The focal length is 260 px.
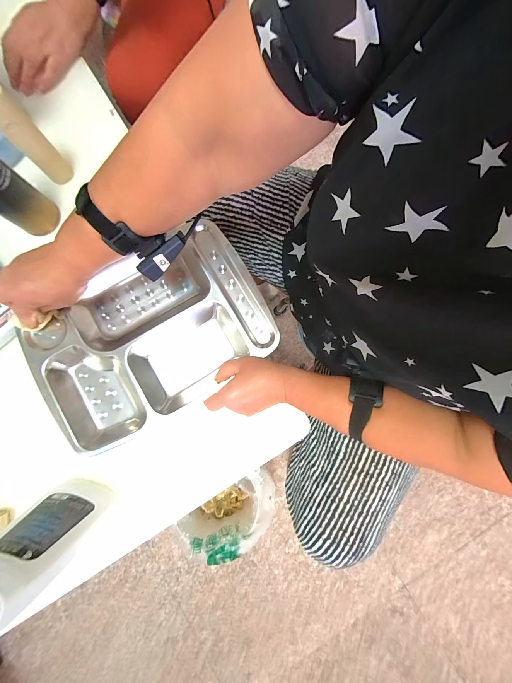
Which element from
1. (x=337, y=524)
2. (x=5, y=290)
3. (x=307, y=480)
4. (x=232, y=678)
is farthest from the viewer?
(x=232, y=678)

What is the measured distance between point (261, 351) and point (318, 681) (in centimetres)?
97.9

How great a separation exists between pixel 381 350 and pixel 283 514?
0.716 metres

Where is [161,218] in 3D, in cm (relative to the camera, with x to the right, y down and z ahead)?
(-10.0, -13.0, 27.1)

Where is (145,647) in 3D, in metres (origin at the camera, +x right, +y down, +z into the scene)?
(-0.301, 0.836, 0.699)

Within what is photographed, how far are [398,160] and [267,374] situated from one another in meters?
0.238

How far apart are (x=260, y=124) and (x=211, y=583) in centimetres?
101.7

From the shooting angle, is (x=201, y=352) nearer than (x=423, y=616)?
Yes

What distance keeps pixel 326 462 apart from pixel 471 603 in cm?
80.2

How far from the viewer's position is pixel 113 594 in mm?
716

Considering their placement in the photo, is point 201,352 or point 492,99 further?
point 201,352

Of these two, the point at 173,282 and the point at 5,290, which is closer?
the point at 5,290

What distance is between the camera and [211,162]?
23.1 centimetres

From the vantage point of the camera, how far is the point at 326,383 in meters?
0.309

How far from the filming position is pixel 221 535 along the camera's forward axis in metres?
0.591

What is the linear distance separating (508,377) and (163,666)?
108.1cm

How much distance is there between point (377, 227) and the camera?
20.2 centimetres

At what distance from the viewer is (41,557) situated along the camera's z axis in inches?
9.59

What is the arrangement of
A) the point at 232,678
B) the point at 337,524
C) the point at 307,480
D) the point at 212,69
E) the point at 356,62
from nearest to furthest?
the point at 356,62
the point at 212,69
the point at 337,524
the point at 307,480
the point at 232,678

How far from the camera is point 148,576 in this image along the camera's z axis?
2.381 ft

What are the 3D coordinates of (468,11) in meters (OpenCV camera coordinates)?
(0.095, -0.148, 0.115)

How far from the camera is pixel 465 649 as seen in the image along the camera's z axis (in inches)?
27.54

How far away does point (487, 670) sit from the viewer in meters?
0.681
